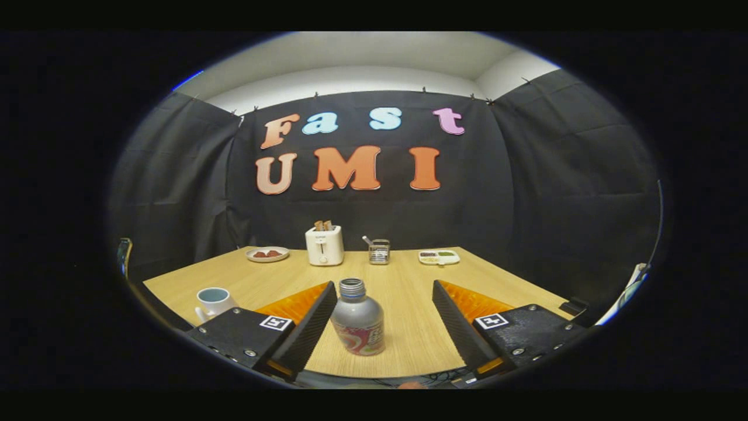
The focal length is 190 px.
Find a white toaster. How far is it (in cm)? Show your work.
Location: (324, 245)
Edges: (306, 247), (343, 244)
Size in pixels = √((343 − 306)² + (247 − 244)²) = 37 px
Actual size ≈ 14.7 cm
Depth = focal length × actual size ÷ size in pixels = 190 × 14.7 ÷ 37 = 75.5 cm
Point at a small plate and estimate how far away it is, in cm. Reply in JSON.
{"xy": [267, 253], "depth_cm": 78.4}
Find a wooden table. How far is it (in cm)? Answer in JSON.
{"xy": [403, 292], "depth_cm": 48.4}
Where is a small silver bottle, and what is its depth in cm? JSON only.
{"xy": [357, 319], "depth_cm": 20.2}
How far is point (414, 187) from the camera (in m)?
0.975
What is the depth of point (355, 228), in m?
1.001
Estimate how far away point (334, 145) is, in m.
0.989
